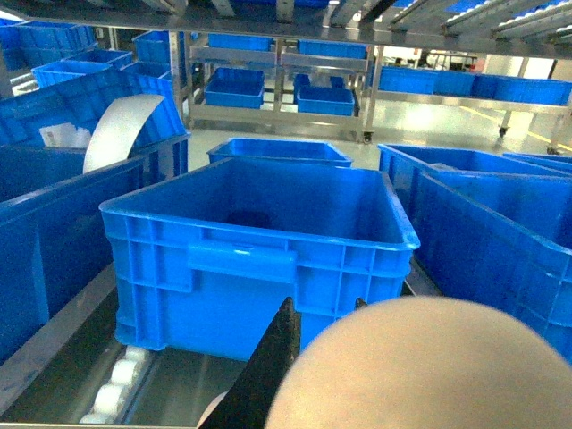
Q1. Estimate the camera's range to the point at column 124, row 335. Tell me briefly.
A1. Approximately 41.0 cm.

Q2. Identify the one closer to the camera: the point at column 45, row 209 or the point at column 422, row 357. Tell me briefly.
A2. Going with the point at column 422, row 357.

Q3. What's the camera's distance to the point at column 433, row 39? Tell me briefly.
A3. Maybe 98.7 cm.

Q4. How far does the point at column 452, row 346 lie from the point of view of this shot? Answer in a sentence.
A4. The point at column 452, row 346 sits about 6.9 cm away.

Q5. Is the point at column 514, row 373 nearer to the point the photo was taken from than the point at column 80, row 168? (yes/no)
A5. yes

